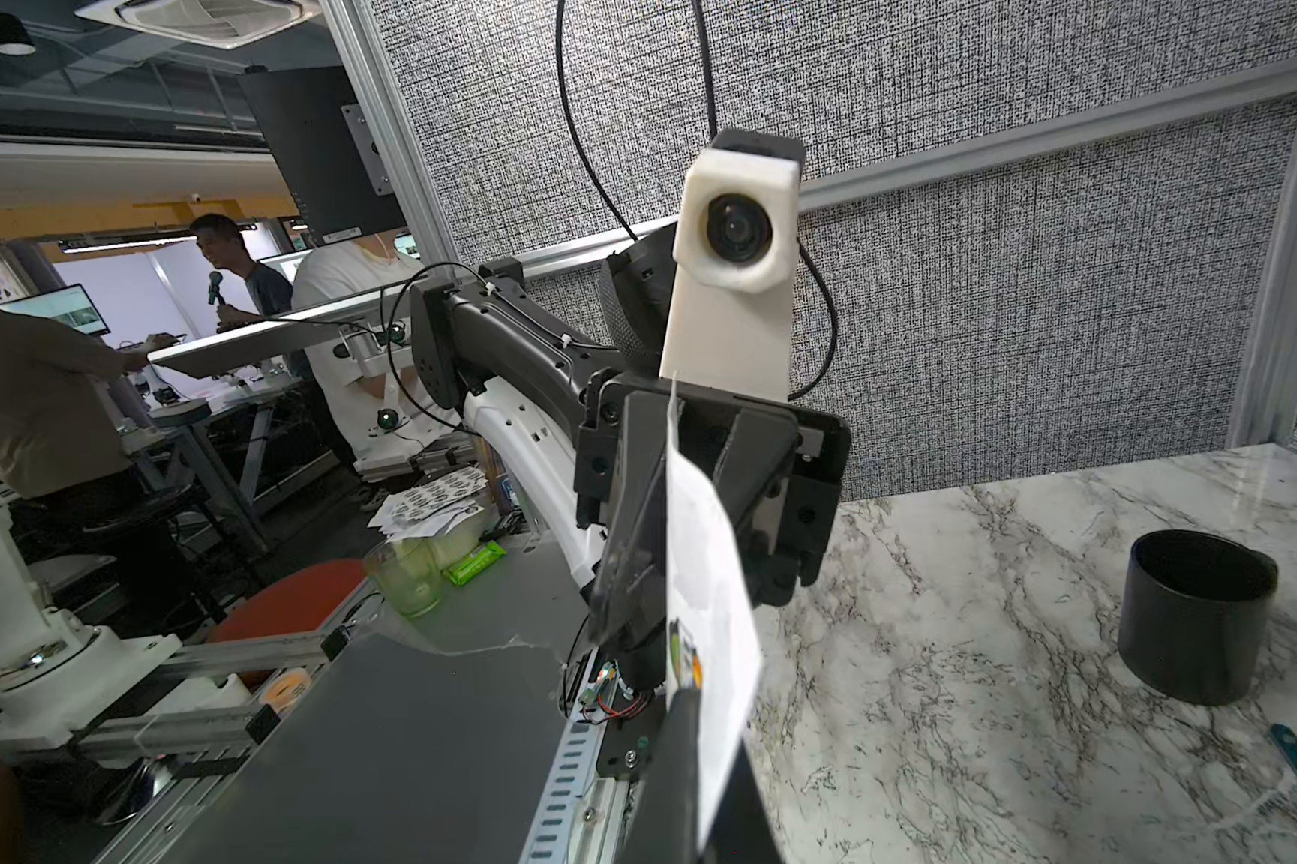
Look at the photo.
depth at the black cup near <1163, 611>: 38.8cm.
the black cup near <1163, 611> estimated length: 12.7cm.
